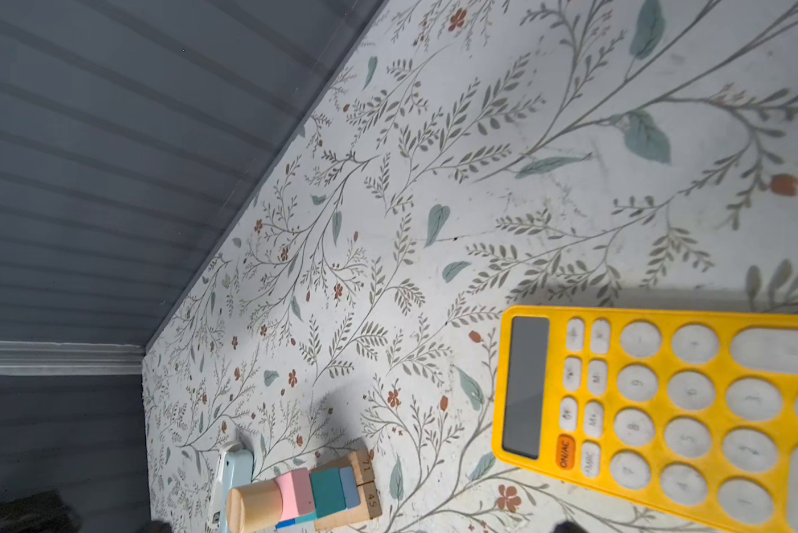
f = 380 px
1. Which direction, right or left, would a robot push the pink block located at (296, 487) to get it to the yellow calculator?
Right.
2. Which way in the image, up or down, should the robot move the tan cylinder to put it at the yellow calculator?
Up.
3. Reply with right or left: which side of the tan cylinder is the yellow calculator on in the image?
Right.
